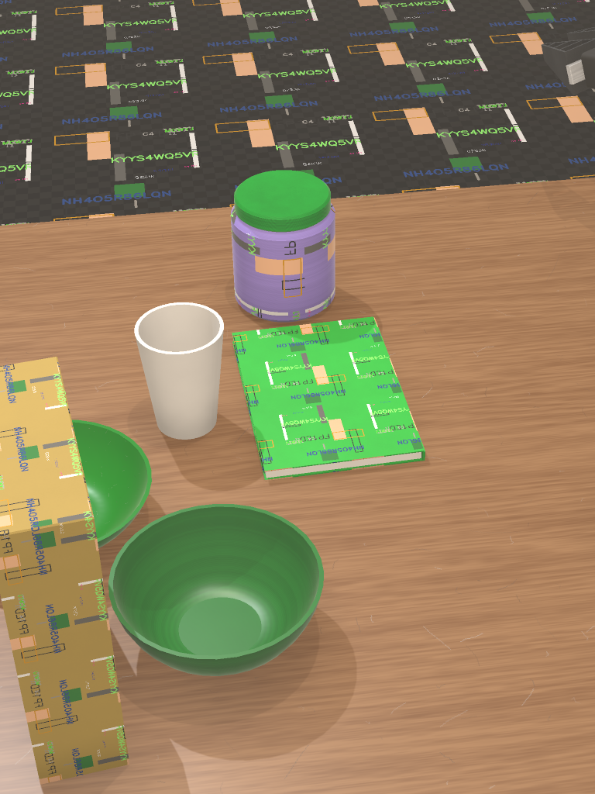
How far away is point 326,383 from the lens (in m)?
1.14

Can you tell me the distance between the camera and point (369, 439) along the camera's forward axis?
1.08m

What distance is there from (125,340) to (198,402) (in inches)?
6.22

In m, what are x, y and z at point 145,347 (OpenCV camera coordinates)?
(-0.113, -0.037, 1.047)

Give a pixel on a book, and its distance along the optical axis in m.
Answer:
(325, 398), 1.124 m

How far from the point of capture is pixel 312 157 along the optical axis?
277.3 centimetres

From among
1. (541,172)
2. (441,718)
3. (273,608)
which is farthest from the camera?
(541,172)

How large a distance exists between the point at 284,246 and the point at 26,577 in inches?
19.59

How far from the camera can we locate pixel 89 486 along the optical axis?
3.462 ft

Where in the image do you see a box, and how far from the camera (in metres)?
(54, 581), 0.752 metres

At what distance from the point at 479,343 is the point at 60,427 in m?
0.50

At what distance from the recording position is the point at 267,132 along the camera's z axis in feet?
9.37

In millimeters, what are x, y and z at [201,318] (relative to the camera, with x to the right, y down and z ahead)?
(-75, -61, 1092)

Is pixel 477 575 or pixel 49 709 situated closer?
pixel 49 709

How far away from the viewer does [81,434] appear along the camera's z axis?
1064 mm

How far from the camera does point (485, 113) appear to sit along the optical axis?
114.43 inches

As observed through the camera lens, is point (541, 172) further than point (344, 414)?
Yes

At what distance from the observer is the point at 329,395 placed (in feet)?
3.70

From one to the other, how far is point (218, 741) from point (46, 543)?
21.2cm
